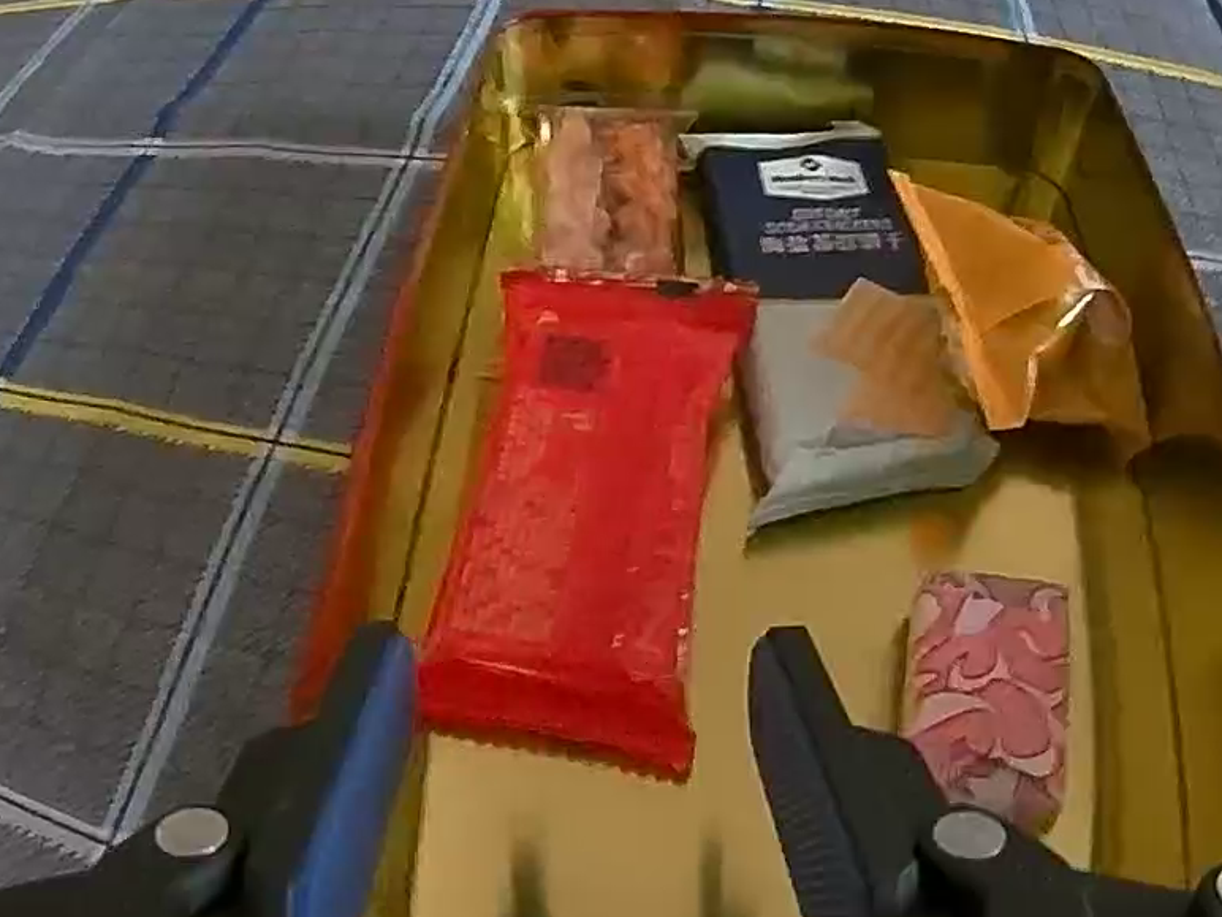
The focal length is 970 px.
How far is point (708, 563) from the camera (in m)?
0.213
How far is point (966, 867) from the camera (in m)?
0.068
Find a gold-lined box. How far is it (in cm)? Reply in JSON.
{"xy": [1214, 404], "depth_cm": 17.6}
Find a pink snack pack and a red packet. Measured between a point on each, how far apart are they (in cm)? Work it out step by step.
Pink snack pack: at (993, 697), depth ≈ 16.4 cm
Red packet: at (589, 515), depth ≈ 20.1 cm
Difference across the image ≈ 8.2 cm
Depth difference = 20.1 - 16.4 = 3.7 cm
Straight-line distance = √(difference across the image² + depth difference²) = √(8.2² + 3.7²) = 9.0 cm
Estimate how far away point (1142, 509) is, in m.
0.206
